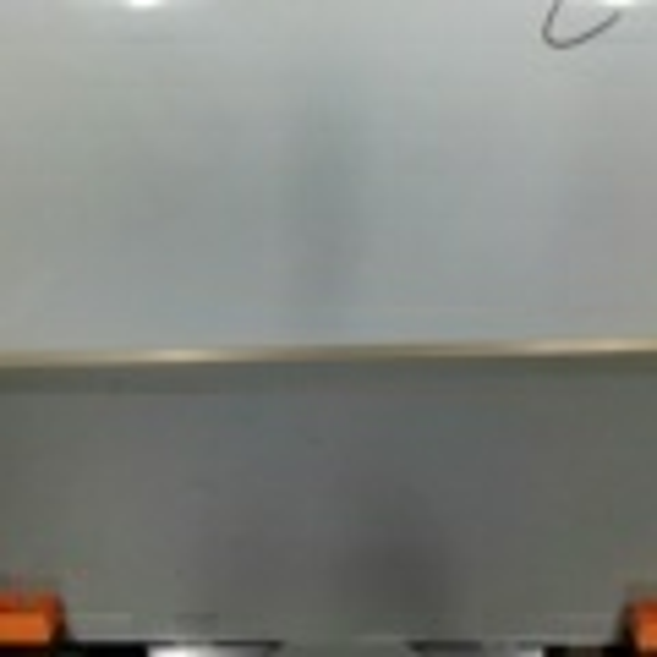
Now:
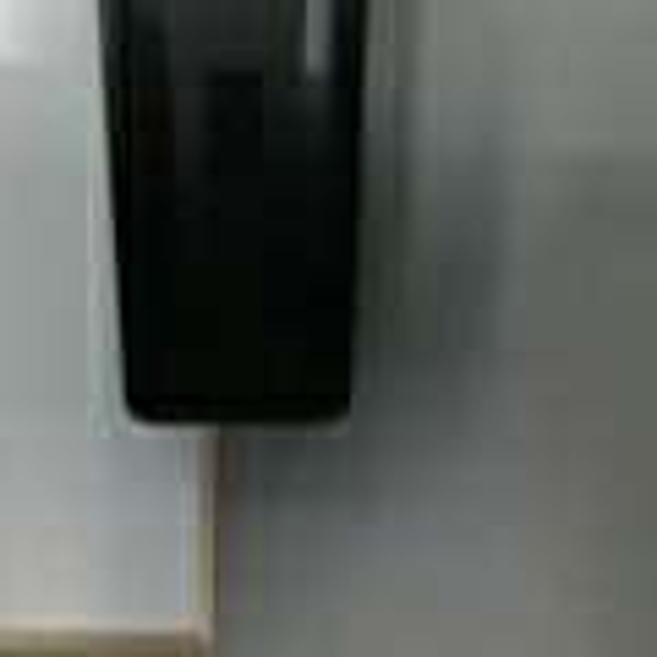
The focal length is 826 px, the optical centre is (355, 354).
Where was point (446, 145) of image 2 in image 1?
out of view
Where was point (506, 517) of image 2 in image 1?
out of view
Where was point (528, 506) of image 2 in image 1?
out of view
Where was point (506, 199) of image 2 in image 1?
out of view
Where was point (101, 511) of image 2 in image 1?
out of view
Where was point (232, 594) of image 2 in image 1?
out of view
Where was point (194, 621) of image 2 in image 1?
out of view
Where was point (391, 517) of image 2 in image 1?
out of view
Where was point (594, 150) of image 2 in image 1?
out of view
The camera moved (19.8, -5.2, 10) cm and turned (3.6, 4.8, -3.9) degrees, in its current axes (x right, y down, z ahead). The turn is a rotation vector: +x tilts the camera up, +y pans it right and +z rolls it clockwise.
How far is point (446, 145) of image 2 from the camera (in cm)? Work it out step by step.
Match in image 1: out of view, so can't triangulate
Depth ≈ 20.8 cm
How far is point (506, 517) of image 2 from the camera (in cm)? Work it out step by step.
Match in image 1: out of view, so can't triangulate
Depth ≈ 23.9 cm
